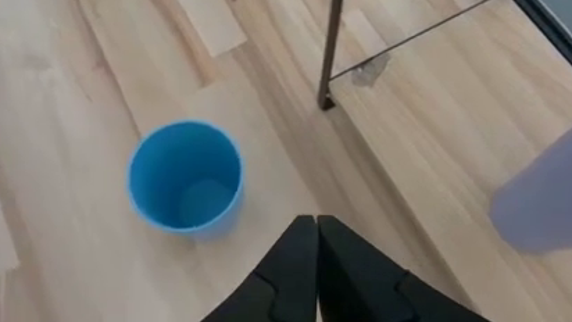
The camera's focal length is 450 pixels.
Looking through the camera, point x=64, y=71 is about 17.4 inches away.
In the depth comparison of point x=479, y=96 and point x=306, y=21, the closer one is point x=479, y=96.
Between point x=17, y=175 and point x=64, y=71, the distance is 4.4 inches.
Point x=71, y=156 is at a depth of 16.3 inches.
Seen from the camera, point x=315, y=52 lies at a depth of 17.8 inches.
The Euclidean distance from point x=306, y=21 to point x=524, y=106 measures 8.7 inches.
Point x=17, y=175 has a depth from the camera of 16.0 inches.
